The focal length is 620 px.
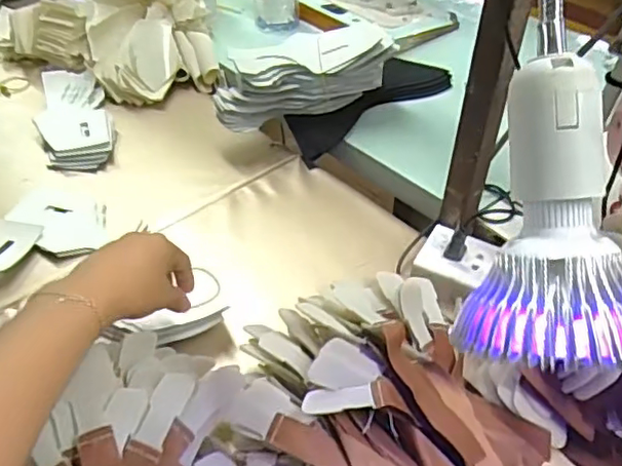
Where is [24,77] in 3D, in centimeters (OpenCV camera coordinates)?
(-44.9, -24.3, 96.4)

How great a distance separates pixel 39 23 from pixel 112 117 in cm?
23.6

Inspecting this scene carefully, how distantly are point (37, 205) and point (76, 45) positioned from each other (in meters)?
0.324

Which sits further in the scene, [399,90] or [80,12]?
[80,12]

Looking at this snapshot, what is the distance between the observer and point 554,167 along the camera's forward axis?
24.8 cm

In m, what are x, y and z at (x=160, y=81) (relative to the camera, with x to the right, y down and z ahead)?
(-0.221, -0.222, 0.905)

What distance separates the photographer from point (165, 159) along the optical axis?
32.12 inches

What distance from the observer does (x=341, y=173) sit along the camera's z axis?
0.788 meters

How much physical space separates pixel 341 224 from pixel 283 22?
471 millimetres

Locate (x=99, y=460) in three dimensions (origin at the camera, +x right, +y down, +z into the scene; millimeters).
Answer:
(-143, 153, 414)

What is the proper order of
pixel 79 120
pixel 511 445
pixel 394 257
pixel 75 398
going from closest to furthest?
pixel 75 398
pixel 511 445
pixel 394 257
pixel 79 120

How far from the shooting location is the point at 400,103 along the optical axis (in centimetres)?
83.3

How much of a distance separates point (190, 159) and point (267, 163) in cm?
10.3

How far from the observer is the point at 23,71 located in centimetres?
97.8

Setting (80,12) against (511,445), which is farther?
(80,12)

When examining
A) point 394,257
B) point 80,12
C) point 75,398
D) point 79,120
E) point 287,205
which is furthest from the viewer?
point 80,12

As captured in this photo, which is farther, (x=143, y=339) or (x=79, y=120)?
(x=79, y=120)

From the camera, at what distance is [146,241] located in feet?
1.570

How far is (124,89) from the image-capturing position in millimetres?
897

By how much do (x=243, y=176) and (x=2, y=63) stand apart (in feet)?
1.670

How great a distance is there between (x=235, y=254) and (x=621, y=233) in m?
0.382

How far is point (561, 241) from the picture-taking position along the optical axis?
257 millimetres

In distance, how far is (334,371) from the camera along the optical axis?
480mm
